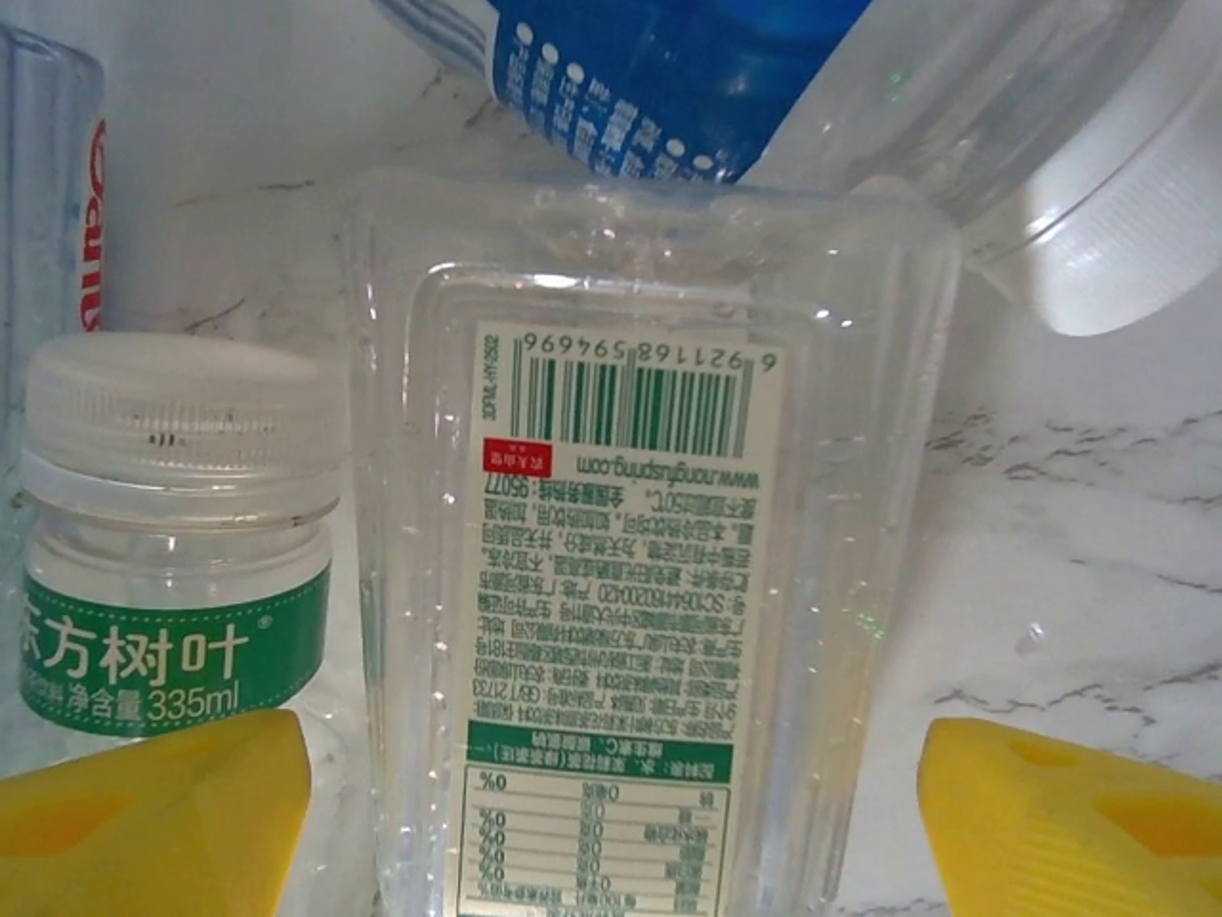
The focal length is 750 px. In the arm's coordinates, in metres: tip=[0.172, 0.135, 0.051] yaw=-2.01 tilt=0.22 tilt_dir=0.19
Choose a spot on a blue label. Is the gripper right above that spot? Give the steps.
Blue label: pixel (646, 86)
Going straight down, the gripper lands at: (615, 754)
Gap right in the picture ~ 0.004 m
Gap up in the picture ~ 0.074 m
Picture right, in the arm's axes = (cos(yaw), sin(yaw)) = (cos(-2.01), sin(-2.01)) = (-0.425, -0.905)
Picture up, in the arm's axes = (-sin(yaw), cos(yaw)) = (0.905, -0.425)
Move = gap right * picture right + gap up * picture up = 0.004 * (-0.425, -0.905) + 0.074 * (0.905, -0.425) = (0.065, -0.035) m
Target = tip + move = (0.172, 0.135) + (0.065, -0.035) = (0.237, 0.100) m
Length of the move = sqrt(0.065**2 + (-0.035)**2) = 0.074 m
Lined up (within 0.02 m)? 0.074 >= 0.02, so no
